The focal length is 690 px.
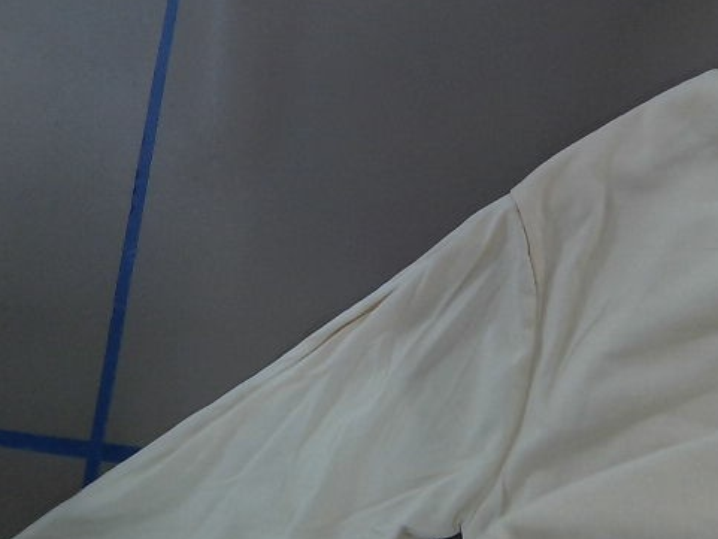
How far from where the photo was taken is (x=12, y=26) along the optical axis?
1.686 feet

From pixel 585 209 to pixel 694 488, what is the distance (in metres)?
0.129

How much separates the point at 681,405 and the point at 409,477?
12.6 centimetres

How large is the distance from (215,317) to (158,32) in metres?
0.198

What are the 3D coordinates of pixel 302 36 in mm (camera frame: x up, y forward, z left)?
(138, 409, 33)

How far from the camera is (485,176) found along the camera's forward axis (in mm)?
346

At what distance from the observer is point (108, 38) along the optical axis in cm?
47.2

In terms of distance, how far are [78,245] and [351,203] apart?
0.606 ft

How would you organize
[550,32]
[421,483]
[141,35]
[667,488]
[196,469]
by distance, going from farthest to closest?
1. [141,35]
2. [196,469]
3. [550,32]
4. [421,483]
5. [667,488]

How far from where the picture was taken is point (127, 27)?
1.534 feet

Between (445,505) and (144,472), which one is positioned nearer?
(445,505)

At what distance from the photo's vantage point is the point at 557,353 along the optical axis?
312mm

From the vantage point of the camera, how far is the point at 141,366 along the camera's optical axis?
0.404 m

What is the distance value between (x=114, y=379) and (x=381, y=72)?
0.233 metres

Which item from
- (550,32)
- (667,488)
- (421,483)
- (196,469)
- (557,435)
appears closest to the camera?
(667,488)

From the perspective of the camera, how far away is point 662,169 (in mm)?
310

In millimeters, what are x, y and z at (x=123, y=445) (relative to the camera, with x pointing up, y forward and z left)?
(-98, 397, 131)

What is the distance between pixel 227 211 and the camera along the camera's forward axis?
403 mm

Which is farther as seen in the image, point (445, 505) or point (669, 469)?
point (445, 505)

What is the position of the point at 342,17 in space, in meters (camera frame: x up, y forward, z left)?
(0.147, 0.401, 0.009)

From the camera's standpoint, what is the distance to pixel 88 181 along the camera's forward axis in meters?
0.451

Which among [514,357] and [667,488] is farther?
[514,357]

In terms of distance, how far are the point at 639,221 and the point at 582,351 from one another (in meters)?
0.065
